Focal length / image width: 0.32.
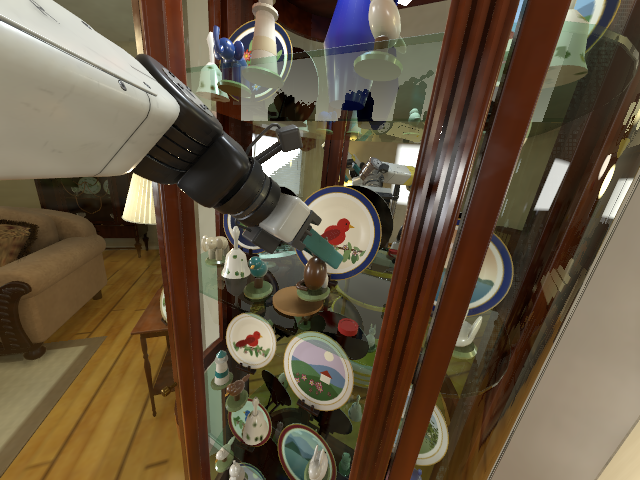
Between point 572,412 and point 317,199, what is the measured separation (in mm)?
680

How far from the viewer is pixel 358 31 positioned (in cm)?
32.5

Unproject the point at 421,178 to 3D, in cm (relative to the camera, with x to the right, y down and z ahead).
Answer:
(7.7, -4.7, 17.0)

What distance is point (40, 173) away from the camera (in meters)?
0.097

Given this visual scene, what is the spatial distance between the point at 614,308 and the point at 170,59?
789 millimetres

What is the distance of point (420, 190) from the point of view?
0.172m

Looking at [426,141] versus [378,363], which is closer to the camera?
[426,141]

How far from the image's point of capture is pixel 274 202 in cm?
24.9

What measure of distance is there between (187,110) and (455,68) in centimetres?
18.9

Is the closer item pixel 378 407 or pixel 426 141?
pixel 426 141

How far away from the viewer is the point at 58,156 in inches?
3.84

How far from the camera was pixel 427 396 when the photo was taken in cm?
21.6

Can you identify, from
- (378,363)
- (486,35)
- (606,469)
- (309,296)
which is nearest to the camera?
(486,35)

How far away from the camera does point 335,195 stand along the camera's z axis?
1.560 ft

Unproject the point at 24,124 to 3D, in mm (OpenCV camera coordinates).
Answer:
(-102, -40, 77)

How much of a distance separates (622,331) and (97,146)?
28.93 inches

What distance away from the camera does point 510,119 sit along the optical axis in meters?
0.147

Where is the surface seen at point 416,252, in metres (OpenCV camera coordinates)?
(0.080, 0.010, 0.186)

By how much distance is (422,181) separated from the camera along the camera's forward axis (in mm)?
170

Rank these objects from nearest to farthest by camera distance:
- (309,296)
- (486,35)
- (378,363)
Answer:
(486,35), (378,363), (309,296)

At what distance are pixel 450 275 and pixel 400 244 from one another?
4.6 centimetres

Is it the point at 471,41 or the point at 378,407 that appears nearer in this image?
the point at 471,41

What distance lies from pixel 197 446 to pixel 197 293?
320 mm
